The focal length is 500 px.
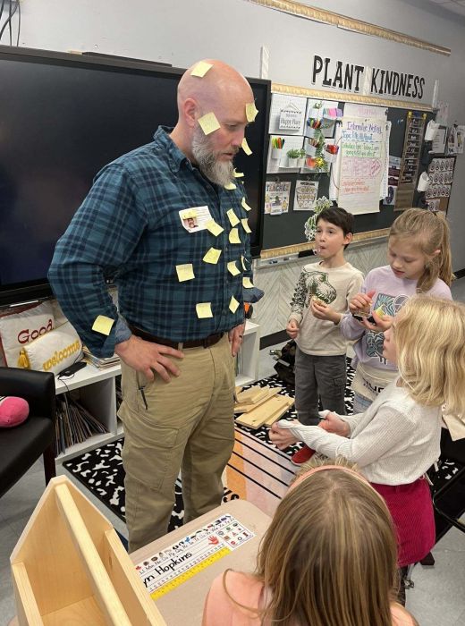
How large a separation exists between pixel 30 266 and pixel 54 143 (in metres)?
0.57

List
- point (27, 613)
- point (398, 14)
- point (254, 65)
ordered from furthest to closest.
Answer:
1. point (398, 14)
2. point (254, 65)
3. point (27, 613)

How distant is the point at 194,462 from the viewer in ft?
5.78

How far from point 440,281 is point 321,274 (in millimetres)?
621

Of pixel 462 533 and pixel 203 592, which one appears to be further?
pixel 462 533

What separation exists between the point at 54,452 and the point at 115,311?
1.16 metres

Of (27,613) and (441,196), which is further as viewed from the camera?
(441,196)

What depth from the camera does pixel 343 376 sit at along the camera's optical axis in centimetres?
244

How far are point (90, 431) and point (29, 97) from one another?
166 cm

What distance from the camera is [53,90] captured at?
216 centimetres

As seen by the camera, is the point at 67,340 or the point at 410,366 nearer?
the point at 410,366

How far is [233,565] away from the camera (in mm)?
1120

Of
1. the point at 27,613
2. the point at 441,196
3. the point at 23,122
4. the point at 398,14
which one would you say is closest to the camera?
the point at 27,613

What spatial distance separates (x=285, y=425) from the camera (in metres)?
1.50

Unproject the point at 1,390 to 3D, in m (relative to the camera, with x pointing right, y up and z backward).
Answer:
(-0.96, -0.32, -2.07)

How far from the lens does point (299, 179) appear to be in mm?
3789

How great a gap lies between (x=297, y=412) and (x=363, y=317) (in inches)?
32.5

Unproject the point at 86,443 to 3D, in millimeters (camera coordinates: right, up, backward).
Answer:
(-775, -690, -2635)

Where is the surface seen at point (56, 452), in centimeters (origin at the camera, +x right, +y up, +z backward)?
(-89, -71, -251)

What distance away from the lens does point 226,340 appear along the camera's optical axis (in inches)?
64.7

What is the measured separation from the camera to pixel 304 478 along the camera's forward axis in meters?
0.82

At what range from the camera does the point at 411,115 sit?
4746 mm

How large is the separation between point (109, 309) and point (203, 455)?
68 cm
